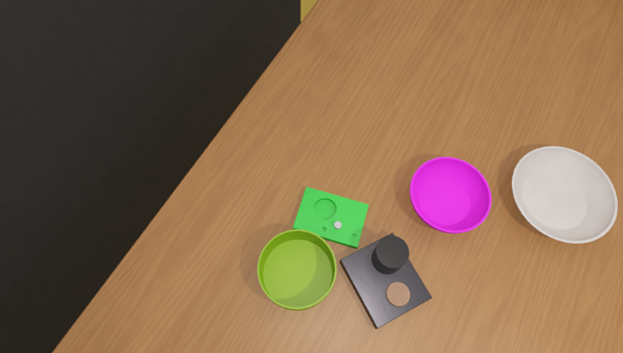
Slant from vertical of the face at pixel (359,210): 90 degrees
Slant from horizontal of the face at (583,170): 46 degrees
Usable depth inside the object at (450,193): 23 mm
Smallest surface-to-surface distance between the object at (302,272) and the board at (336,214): 6 mm
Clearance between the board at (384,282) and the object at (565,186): 140 mm
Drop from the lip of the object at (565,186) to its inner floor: 21 mm
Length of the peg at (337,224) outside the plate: 7 mm
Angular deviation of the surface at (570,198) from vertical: 90 degrees
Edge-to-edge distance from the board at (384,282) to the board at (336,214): 4 mm
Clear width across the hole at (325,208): 27 mm
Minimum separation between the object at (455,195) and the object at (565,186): 29 mm
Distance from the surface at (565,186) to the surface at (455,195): 137 mm
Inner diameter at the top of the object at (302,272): 79 mm
